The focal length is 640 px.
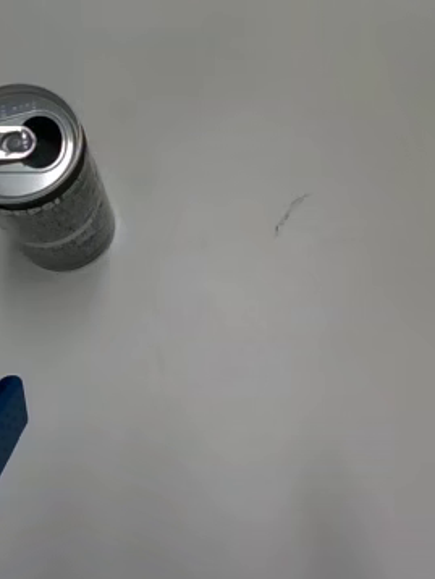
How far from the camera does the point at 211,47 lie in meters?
0.378

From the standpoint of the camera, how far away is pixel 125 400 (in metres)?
0.328

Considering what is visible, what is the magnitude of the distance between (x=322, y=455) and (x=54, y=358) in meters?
0.142

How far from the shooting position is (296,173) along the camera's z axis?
1.184 ft

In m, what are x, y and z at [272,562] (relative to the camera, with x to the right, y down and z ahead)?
(0.027, 0.127, 0.315)

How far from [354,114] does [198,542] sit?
248mm

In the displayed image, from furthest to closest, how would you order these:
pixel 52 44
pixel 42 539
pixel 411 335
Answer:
1. pixel 52 44
2. pixel 411 335
3. pixel 42 539

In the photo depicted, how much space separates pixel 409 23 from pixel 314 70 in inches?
2.98

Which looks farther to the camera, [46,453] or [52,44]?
[52,44]

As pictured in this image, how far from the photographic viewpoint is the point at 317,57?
379 mm

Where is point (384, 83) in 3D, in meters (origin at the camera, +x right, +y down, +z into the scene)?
(0.103, -0.128, 0.377)

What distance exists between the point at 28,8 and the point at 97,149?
105 millimetres

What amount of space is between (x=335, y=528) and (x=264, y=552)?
3.6 cm

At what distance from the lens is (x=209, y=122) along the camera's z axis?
36.6cm

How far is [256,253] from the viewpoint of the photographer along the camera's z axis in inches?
13.74

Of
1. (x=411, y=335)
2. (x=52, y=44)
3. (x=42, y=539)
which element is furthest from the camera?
(x=52, y=44)

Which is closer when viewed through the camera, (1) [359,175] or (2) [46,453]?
(2) [46,453]

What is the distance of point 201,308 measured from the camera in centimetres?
34.1

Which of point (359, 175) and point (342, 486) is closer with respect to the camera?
point (342, 486)

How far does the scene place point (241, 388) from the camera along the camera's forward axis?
0.333 metres

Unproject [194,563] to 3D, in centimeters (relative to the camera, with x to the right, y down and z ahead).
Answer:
(-1.0, 12.6, 31.4)

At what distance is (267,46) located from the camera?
1.245ft
